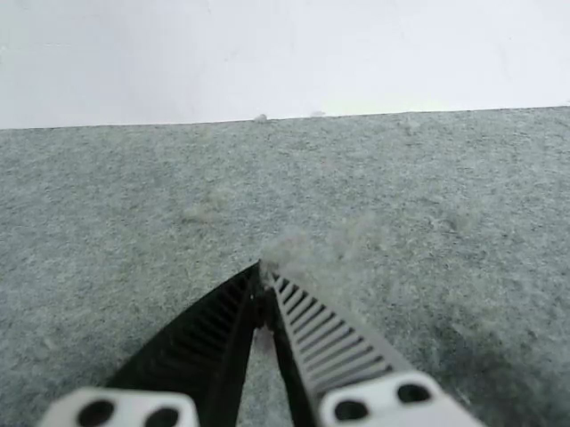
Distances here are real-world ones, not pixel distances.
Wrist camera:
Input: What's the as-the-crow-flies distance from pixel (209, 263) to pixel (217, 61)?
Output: Looks like 229 mm.
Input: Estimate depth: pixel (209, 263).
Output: 271 mm.
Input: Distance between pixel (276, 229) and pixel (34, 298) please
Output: Roughly 162 mm.
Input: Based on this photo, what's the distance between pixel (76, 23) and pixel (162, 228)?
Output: It comes to 230 mm.
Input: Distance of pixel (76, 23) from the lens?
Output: 378 mm, roughly.
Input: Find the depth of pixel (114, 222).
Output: I'd say 306 mm.
